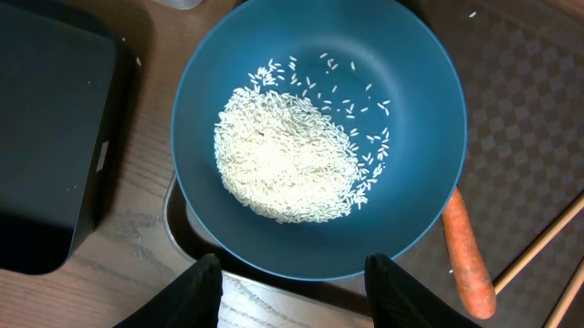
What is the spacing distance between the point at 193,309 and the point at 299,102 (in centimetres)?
18.7

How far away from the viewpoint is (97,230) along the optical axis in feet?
0.81

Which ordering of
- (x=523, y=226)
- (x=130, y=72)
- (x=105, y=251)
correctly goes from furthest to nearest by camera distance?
(x=523, y=226) → (x=105, y=251) → (x=130, y=72)

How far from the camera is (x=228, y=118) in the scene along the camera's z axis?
22.9 cm

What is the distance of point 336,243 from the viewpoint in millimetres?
239

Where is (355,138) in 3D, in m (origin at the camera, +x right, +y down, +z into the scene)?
(0.050, -0.021, 0.244)

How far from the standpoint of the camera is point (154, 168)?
24.2 centimetres

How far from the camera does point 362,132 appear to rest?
0.800 ft

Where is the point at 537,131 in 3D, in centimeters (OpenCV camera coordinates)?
(21.6, -2.9, 26.0)

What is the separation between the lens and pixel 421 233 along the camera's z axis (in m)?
0.21

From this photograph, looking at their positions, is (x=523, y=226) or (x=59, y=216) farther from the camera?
(x=523, y=226)

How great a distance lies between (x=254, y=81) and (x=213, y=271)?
0.564 ft

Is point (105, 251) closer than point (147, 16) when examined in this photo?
No

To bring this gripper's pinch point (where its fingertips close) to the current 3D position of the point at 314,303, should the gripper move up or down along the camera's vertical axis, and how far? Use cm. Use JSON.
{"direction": "down", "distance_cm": 9.3}

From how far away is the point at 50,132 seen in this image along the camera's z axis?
230 millimetres

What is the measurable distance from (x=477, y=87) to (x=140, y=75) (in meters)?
0.28

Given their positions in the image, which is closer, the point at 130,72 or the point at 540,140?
the point at 130,72

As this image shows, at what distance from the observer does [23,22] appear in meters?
0.22

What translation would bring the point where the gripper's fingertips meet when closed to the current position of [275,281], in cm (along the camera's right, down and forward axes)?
(-1.6, 6.9, 16.6)

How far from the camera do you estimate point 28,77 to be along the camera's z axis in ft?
0.73

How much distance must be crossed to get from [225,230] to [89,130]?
13.6cm

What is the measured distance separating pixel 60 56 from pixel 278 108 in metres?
0.17

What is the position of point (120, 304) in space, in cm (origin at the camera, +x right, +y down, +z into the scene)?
(-15.3, 12.4, 25.9)

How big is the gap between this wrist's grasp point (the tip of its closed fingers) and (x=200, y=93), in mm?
149

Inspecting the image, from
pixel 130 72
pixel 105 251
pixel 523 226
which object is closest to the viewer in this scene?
pixel 130 72

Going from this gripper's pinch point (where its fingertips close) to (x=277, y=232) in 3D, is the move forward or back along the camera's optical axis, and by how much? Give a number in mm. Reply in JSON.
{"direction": "forward", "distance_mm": 144}

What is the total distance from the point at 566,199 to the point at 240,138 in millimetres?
303
